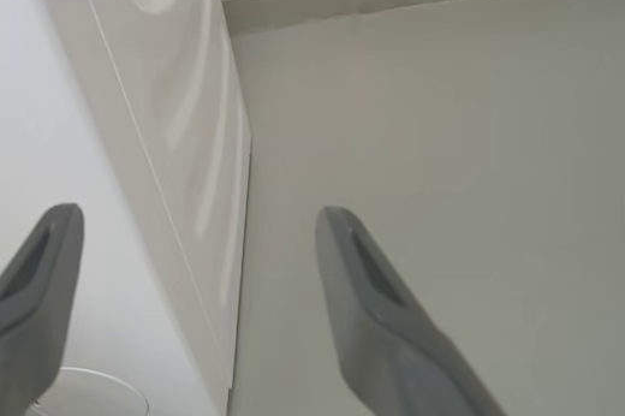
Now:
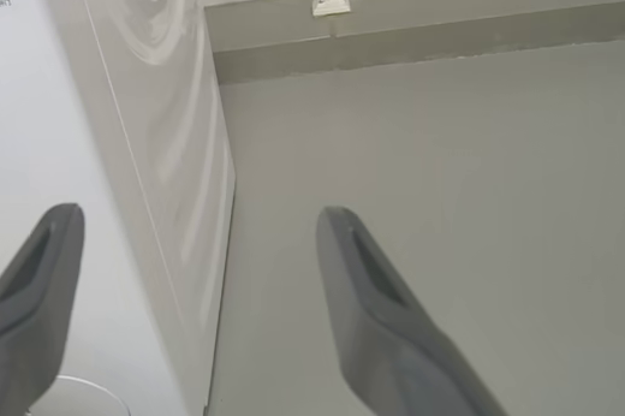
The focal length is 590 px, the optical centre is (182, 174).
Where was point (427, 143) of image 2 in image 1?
[458, 90]
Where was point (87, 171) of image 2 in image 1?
[79, 141]
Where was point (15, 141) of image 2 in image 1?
out of view
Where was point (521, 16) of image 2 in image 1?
out of view
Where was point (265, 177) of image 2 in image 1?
[282, 134]
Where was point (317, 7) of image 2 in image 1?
out of view
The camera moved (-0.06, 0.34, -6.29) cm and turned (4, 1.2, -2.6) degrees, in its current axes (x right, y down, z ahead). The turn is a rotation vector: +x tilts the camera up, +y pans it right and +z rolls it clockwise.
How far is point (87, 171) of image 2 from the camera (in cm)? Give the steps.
In image 1: (79, 141)
Lens distortion: small
With the camera's turn undone = (79, 141) rotated by (-4, -1.2, 2.6) degrees = (67, 177)
Shift in x = 67 - 87 = -20 px
Pixels from centre = 67 - 182 = -115 px
Depth = (focal length * move right - pixels from centre * move ahead) / shift = (590 * (-0.06) - (-115) * (-6.29)) / (-20) = (-35.4 - 723.35) / (-20) = -758.75 / (-20) = 37.9 cm
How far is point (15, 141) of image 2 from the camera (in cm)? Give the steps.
In image 1: out of view, so can't triangulate
Depth ≈ 37.9 cm
